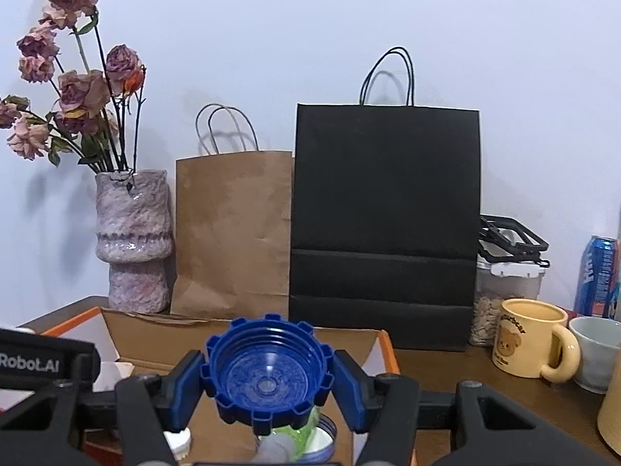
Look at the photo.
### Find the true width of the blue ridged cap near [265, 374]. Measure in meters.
0.047 meters

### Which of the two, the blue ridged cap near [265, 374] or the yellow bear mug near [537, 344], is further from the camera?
the yellow bear mug

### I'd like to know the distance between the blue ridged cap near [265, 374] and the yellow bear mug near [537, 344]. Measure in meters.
0.397 meters

